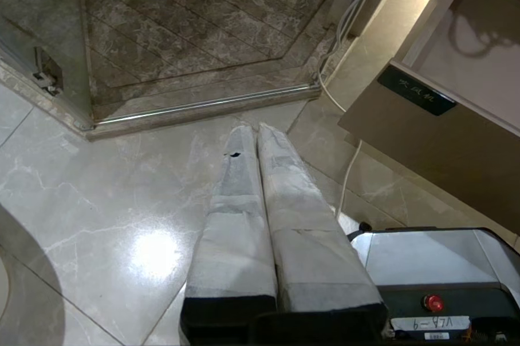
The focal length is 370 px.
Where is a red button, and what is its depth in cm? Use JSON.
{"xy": [434, 305], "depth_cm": 60.3}
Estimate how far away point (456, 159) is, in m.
0.59
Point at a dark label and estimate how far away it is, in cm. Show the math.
Pixel: (393, 79)
Edge pixels: (382, 72), (447, 110)
Span in the image = sqrt((447 - 382)**2 + (110 - 72)**2) = 75 px
Actual span ~ 9.9 cm
Depth = focal length * actual span / span in the image = 370 * 9.9 / 75 = 48.8 cm
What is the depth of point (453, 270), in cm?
62.4
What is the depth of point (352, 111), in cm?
66.5
